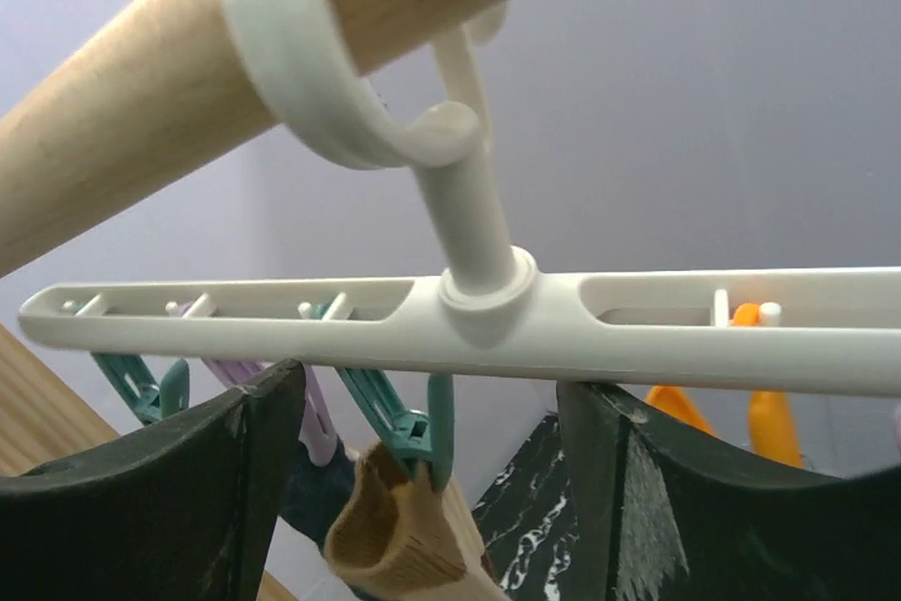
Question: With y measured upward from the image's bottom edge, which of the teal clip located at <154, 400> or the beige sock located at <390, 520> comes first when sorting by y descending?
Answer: the teal clip

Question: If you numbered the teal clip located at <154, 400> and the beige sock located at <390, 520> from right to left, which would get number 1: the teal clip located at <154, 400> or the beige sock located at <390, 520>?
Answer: the beige sock

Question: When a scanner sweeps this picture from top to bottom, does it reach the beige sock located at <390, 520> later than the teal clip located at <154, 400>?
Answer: yes

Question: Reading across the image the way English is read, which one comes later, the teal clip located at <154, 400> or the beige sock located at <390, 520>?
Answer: the beige sock

